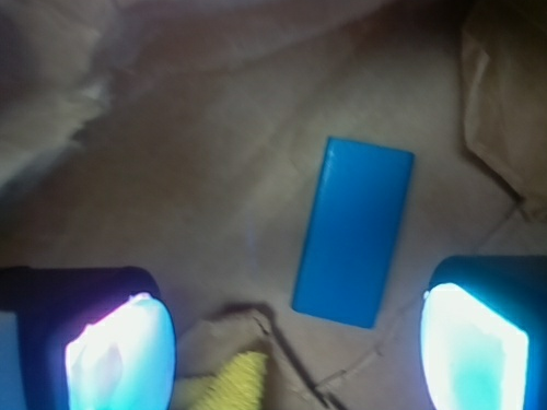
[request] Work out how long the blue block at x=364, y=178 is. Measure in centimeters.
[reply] ~6.0cm
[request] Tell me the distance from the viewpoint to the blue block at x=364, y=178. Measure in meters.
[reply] ~0.119m
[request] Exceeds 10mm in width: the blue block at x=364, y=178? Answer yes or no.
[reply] yes
